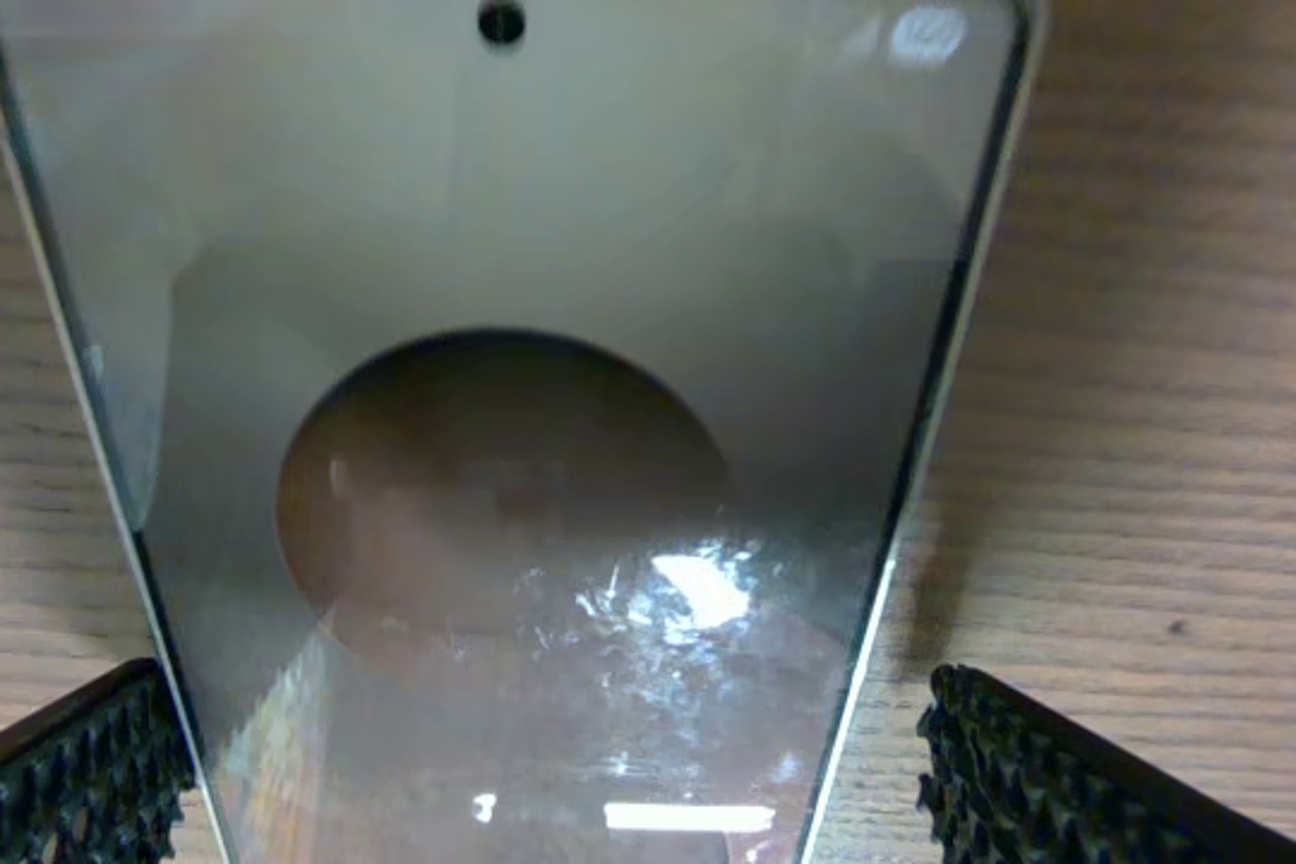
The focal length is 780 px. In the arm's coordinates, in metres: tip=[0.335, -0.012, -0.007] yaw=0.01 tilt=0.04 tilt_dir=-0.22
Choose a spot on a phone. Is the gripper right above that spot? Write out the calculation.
Phone: at (512, 262)
Where the gripper would land: (566, 706)
Gap right in the image ~ -0.004 m
Gap up in the image ~ 0.055 m
Image right, in the arm's axes = (cos(yaw), sin(yaw)) = (cos(0.01), sin(0.01)) = (1.000, 0.010)
Image up, in the arm's axes = (-sin(yaw), cos(yaw)) = (-0.010, 1.000)
Move = gap right * image right + gap up * image up = -0.004 * (1.000, 0.010) + 0.055 * (-0.010, 1.000) = (-0.005, 0.055) m
Goal = tip + move = (0.335, -0.012) + (-0.005, 0.055) = (0.330, 0.043) m
Length of the move = sqrt((-0.005)**2 + 0.055**2) = 0.055 m
Lined up (within 0.02 m)? 0.055 >= 0.02, so no
